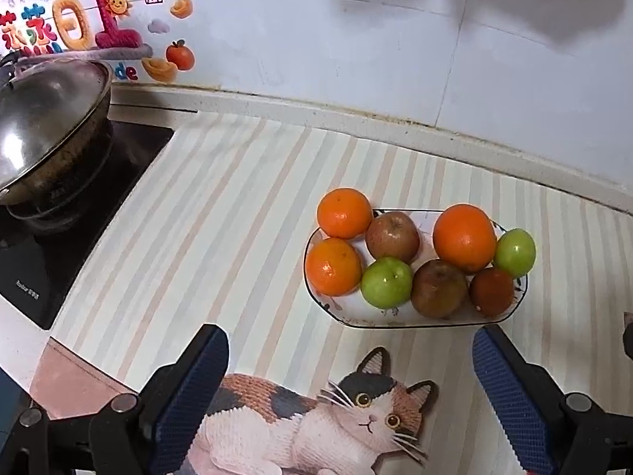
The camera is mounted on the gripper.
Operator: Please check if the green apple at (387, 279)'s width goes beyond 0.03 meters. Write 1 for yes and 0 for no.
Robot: 1
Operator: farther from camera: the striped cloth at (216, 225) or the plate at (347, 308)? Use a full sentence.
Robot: Of the striped cloth at (216, 225) and the plate at (347, 308), the one sitting further away is the striped cloth.
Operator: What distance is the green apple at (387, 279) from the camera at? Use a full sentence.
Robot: From the lens, the green apple at (387, 279) is about 36.6 centimeters away.
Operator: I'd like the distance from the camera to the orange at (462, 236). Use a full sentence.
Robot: The depth of the orange at (462, 236) is 38.9 centimeters.
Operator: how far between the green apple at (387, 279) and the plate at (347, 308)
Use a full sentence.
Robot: Measured in 3D, the distance from the green apple at (387, 279) to the plate at (347, 308) is 6.5 centimeters.
